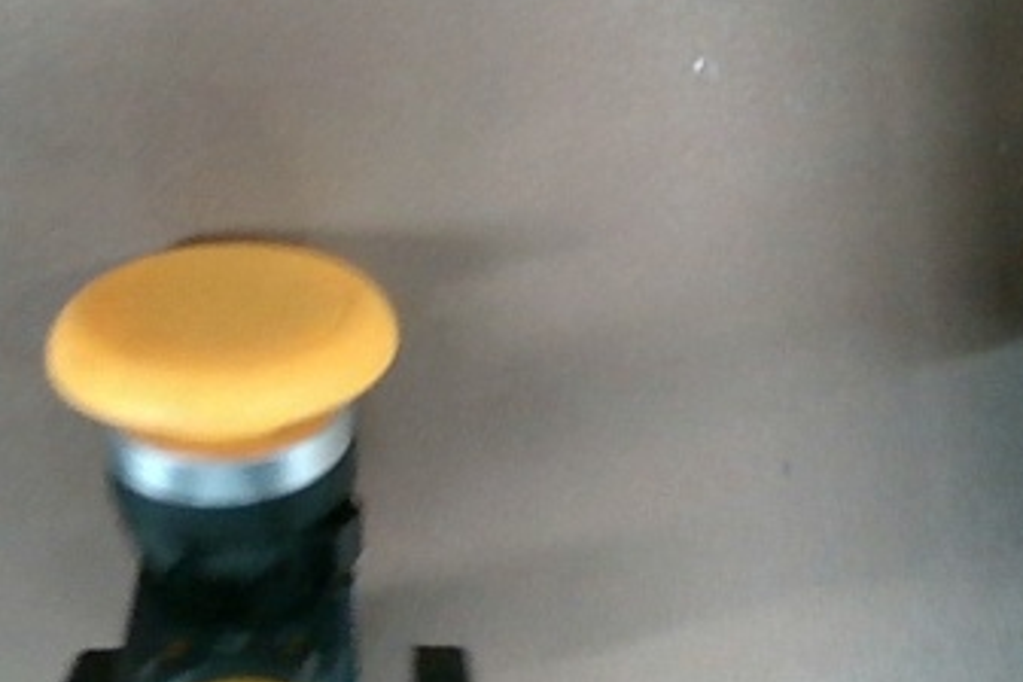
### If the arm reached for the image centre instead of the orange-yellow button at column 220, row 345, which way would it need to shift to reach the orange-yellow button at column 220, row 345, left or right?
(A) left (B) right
(A)

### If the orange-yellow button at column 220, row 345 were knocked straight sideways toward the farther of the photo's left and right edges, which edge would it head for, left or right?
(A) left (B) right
(B)

